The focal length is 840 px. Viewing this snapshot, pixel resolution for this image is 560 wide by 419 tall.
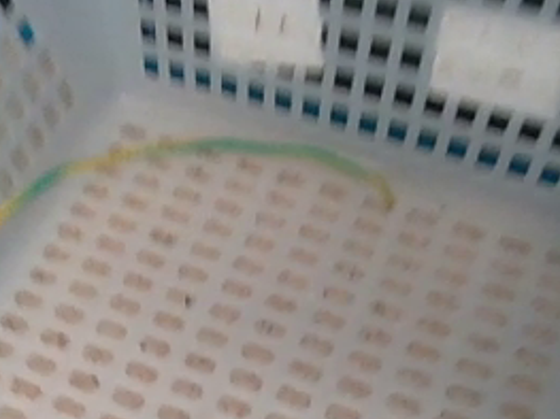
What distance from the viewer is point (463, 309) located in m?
0.26

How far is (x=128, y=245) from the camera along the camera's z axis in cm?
28.3

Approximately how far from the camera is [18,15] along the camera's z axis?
0.28 m

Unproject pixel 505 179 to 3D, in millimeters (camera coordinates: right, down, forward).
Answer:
(74, -9, 278)

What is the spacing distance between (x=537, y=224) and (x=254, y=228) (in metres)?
0.09

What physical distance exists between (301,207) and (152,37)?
0.08 m

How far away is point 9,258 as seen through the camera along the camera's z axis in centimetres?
27.9

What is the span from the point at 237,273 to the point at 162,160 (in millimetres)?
55

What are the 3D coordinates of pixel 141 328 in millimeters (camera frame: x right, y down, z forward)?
(-44, 38, 264)

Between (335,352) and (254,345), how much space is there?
0.083ft

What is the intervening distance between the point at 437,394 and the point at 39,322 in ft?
0.42

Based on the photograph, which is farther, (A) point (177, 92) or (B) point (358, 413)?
(A) point (177, 92)

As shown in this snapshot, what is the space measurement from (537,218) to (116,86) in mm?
157

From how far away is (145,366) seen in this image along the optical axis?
0.843 ft

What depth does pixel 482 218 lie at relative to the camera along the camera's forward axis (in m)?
0.28

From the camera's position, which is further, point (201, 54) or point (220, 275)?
point (201, 54)

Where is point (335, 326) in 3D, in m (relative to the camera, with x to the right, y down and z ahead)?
(0.017, 0.037, 0.261)

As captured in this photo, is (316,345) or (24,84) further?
(24,84)

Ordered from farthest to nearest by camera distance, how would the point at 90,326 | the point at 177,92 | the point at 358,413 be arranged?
the point at 177,92
the point at 90,326
the point at 358,413

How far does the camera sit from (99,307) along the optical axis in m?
0.27

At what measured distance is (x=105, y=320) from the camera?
10.52 inches

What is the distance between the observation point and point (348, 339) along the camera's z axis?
259 mm

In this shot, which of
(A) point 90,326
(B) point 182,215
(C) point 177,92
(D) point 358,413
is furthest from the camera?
(C) point 177,92
